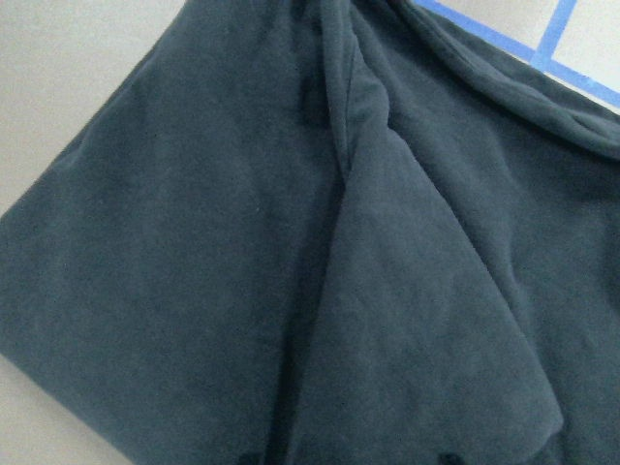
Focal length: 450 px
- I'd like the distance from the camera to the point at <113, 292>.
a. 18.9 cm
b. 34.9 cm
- a
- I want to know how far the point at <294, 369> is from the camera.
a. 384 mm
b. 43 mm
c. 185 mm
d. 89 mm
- c
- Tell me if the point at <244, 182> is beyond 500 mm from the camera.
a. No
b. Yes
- a
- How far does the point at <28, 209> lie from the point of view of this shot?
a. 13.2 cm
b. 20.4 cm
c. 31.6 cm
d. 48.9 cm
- b
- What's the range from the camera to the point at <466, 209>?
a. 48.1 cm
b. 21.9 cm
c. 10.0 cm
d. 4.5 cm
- b
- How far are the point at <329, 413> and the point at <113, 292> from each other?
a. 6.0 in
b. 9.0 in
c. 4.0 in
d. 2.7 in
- c
